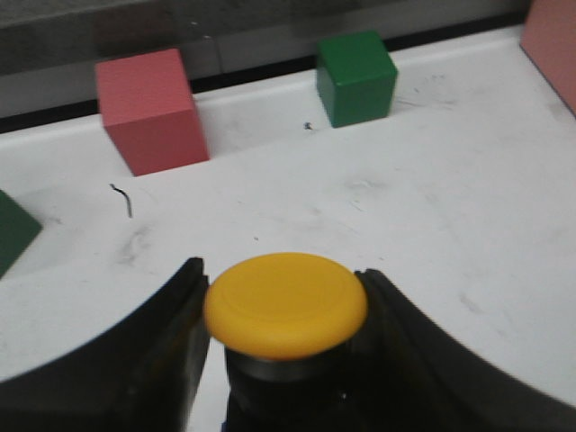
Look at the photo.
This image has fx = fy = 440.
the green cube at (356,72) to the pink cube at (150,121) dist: 14.9 centimeters.
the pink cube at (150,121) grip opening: 5.8 centimeters.
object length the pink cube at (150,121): 8.3 centimeters.
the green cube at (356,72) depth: 32.2 centimeters.
